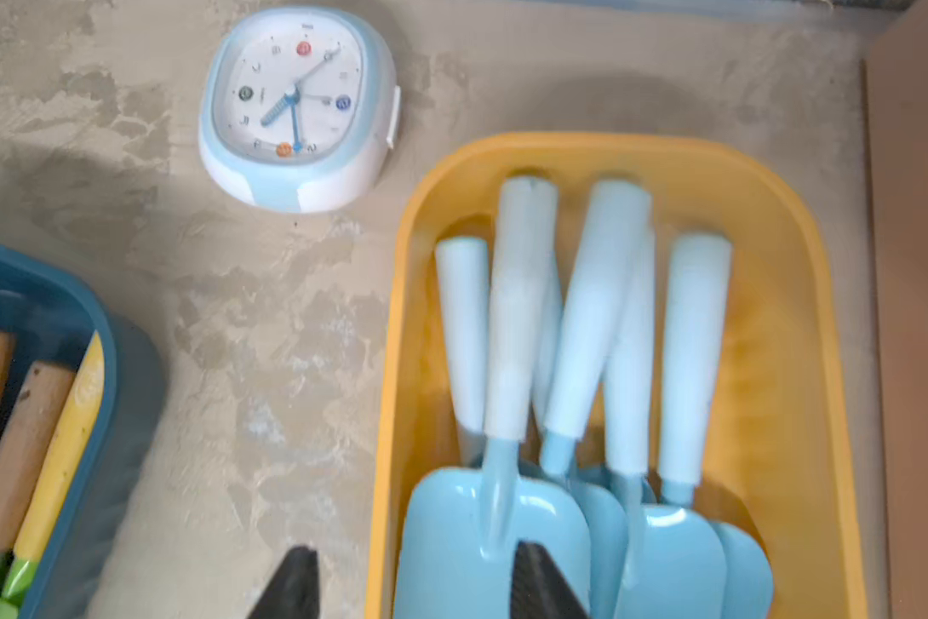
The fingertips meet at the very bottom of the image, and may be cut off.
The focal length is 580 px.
Centering the tool tip on the yellow box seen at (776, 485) calls for a sideways translation of 14.6 cm to the right.
Seen from the wrist camera, the pale blue shovel handle seen at (703, 255) is offset from the fingertips by 12.8 cm to the right.
